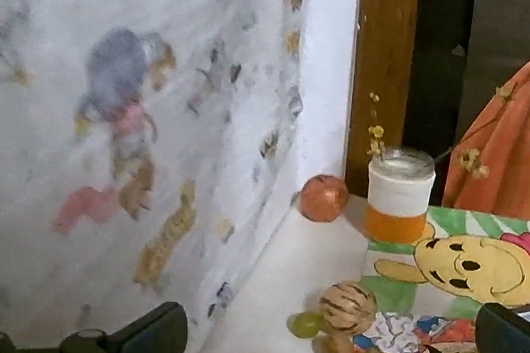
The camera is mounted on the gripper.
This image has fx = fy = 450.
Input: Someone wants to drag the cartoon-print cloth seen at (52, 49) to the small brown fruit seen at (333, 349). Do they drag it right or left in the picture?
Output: right
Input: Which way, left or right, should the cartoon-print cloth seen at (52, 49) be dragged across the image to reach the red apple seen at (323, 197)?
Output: right
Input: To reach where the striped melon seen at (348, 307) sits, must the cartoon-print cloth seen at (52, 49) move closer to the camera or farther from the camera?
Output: farther
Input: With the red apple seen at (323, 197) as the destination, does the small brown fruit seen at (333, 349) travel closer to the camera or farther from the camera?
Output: farther
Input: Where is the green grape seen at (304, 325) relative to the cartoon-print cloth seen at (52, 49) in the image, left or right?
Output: right
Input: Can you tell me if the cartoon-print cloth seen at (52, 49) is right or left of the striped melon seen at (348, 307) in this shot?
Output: left
